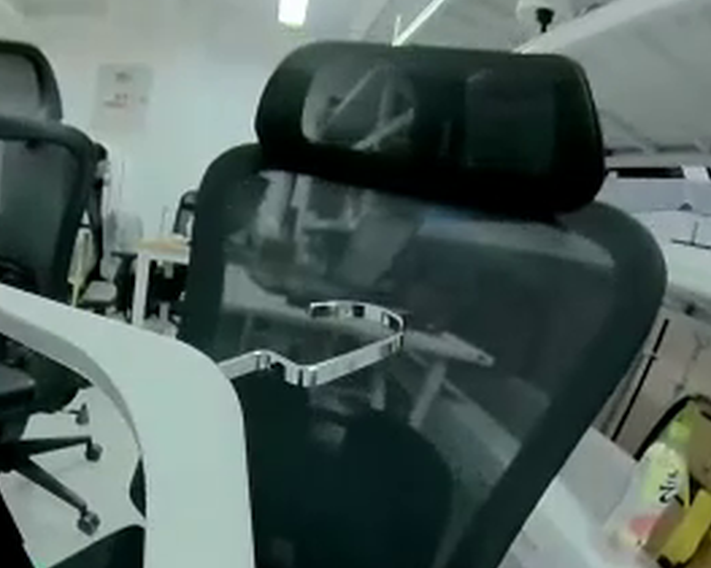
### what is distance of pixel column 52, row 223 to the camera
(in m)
0.650 m

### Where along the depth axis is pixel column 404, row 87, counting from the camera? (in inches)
17.3 in

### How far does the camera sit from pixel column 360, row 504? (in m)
0.371 m

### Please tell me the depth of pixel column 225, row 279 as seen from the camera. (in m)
0.474 m

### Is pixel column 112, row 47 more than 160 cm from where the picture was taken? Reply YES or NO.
YES

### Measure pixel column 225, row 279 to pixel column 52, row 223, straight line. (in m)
0.457 m

